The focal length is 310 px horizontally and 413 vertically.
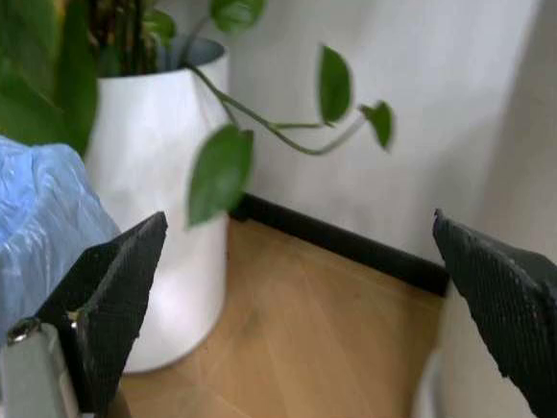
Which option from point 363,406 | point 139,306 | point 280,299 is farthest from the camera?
point 280,299

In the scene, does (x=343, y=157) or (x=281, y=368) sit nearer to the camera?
(x=281, y=368)

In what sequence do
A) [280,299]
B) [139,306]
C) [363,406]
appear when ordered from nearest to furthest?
[139,306] → [363,406] → [280,299]

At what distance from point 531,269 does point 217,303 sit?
2.076 ft

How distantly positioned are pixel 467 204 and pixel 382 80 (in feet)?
0.964

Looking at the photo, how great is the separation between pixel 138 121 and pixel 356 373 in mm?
552

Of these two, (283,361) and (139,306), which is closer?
(139,306)

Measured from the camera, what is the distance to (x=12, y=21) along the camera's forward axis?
28.9 cm

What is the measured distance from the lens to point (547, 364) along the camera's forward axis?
2.90 inches

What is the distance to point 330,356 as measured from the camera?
67.3cm

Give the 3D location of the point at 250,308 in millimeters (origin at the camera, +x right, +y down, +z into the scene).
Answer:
(-71, 181, 743)

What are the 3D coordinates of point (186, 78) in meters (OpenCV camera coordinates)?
(-0.130, -0.137, 0.430)

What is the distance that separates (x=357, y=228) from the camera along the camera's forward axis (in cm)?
86.5

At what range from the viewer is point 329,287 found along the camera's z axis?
0.825 metres

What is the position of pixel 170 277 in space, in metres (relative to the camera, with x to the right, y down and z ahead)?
(-0.189, 0.089, 0.526)

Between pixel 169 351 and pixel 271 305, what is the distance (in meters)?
0.261

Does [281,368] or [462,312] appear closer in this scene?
[462,312]

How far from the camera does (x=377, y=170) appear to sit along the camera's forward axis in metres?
0.794

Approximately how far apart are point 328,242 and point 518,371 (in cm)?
83.9

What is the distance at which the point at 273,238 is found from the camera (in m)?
0.952

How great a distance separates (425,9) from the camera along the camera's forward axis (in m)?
0.660

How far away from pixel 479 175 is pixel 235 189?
619 mm

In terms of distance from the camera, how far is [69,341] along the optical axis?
0.066 meters
